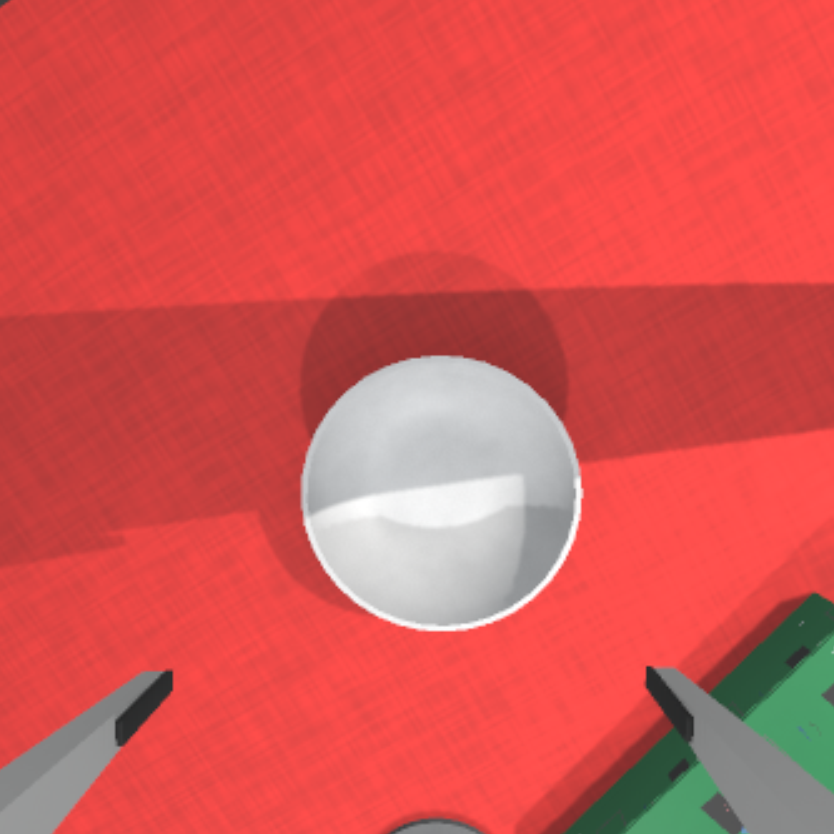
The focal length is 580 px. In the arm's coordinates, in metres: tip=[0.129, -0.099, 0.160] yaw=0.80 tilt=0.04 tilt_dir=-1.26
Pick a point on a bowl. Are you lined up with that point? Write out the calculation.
Bowl: pixel (442, 494)
Where the gripper would land: (432, 487)
Error right in the picture ≈ 0.005 m
Error up in the picture ≈ -0.004 m
Picture right, in the arm's axes = (cos(yaw), sin(yaw)) = (cos(0.80), sin(0.80)) = (0.697, 0.717)
Picture up, in the arm's axes = (-sin(yaw), cos(yaw)) = (-0.717, 0.697)
Move = error right * picture right + error up * picture up = 0.005 * (0.697, 0.717) + (-0.004) * (-0.717, 0.697) = (0.006, 0.001) m
Goal = tip + move = (0.129, -0.099) + (0.006, 0.001) = (0.135, -0.098) m
Distance to move = sqrt(0.006^2 + 0.001^2) = 0.006 m
Lined up (within 0.02 m)? 0.006 < 0.02, so yes
